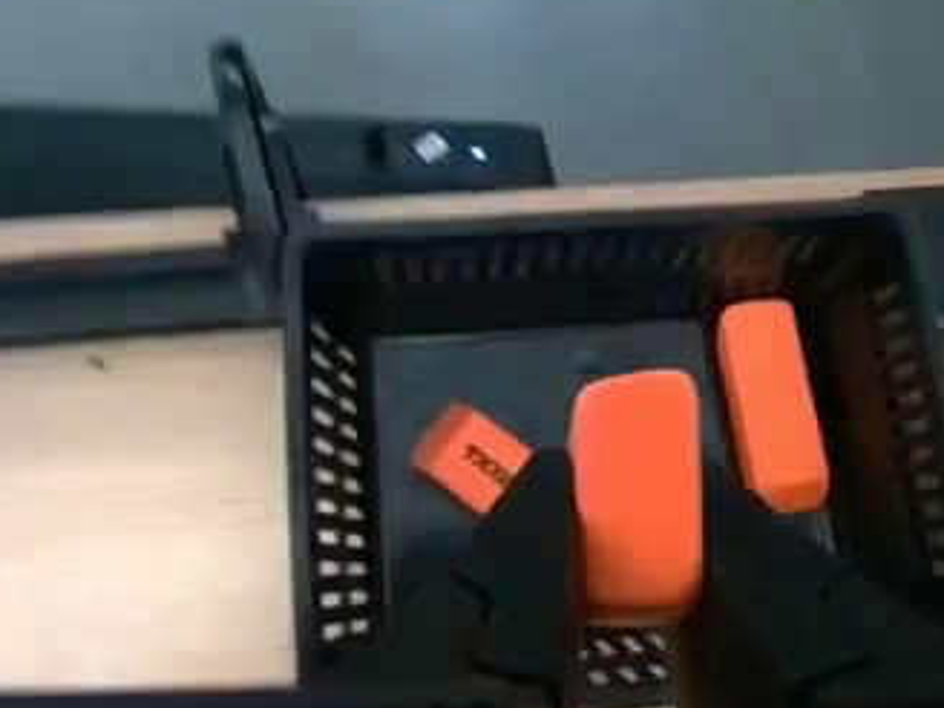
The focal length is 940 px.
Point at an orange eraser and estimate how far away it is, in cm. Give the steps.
Location: (761, 352)
Endpoints: (748, 304), (794, 512)
Span in the image = √((794 − 748)² + (512 − 304)²) = 213 px
Physical span ≈ 5.8 cm
Distance from the camera = focal length × physical span / span in the image = 940 × 5.8 / 213 = 25.6 cm
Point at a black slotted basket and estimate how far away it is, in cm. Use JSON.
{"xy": [479, 312], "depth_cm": 25.4}
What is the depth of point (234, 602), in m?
0.24
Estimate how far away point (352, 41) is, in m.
1.18
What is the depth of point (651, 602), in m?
0.08
